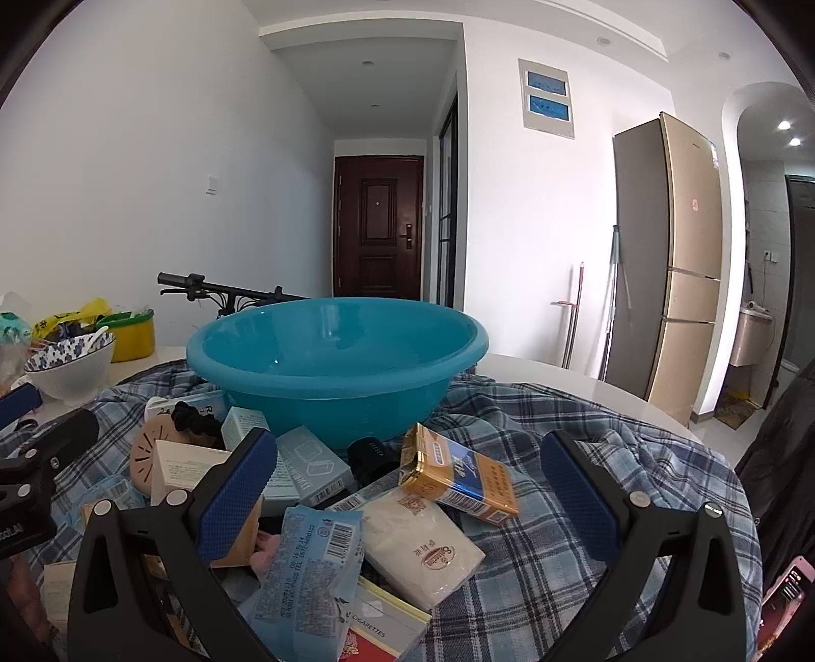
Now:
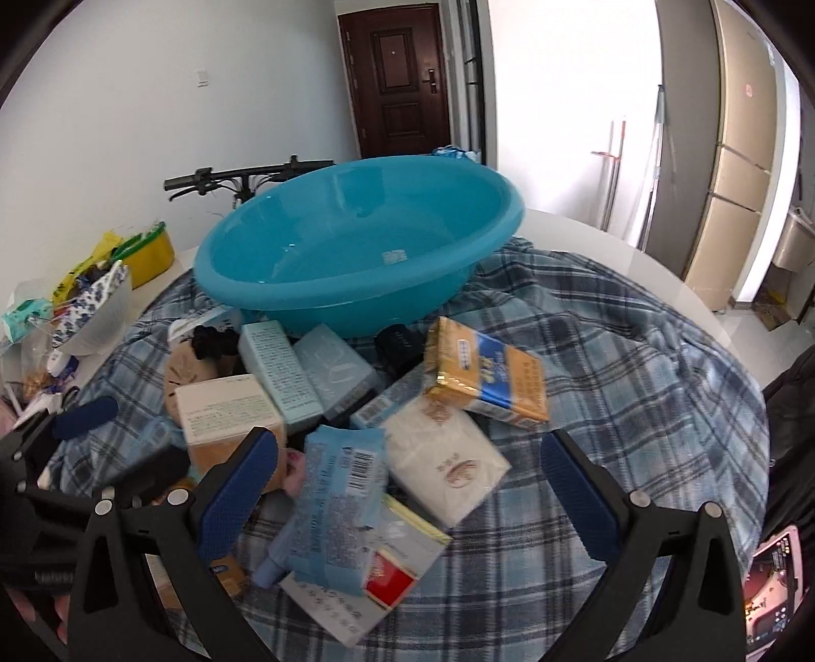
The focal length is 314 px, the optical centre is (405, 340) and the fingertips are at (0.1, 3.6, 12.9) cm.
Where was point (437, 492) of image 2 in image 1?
[415, 574]
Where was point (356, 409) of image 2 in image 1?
[330, 503]
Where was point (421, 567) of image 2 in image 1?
[401, 644]
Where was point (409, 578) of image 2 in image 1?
[388, 654]
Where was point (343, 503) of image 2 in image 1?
[320, 568]
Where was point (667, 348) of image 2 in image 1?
[626, 444]
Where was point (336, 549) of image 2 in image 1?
[309, 615]
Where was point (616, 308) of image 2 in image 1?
[575, 423]
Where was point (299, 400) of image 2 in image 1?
[277, 482]
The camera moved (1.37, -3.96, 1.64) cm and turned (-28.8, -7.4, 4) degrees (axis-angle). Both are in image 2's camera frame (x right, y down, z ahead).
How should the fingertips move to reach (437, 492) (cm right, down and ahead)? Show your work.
Match in image 1: (415, 574)
Lens distortion: too large to triangulate
Estimated depth: about 15.8 cm
Right of the camera: about 1.8 cm
Down from the camera: about 8.4 cm
From the fingertips = (right, down, depth) - fingertips = (1.8, 8.4, 15.8) - (0.1, 3.6, 12.9) = (1.7, 4.8, 2.9) cm
Between the fingers? no
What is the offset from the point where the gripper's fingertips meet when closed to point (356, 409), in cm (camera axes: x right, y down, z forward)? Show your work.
Match in image 1: (330, 503)
Lens distortion: too large to triangulate
Estimated depth: about 21.4 cm
Right of the camera = (x - centre x) * depth / focal length = (356 - 405) * 21.4 / 314 = -3.3 cm
Down from the camera = (y - centre y) * depth / focal length = (409 - 340) * 21.4 / 314 = 4.7 cm
From the fingertips = (right, down, depth) - fingertips = (-3.3, 4.7, 21.4) - (0.1, 3.6, 12.9) = (-3.4, 1.1, 8.5) cm
Between the fingers? no
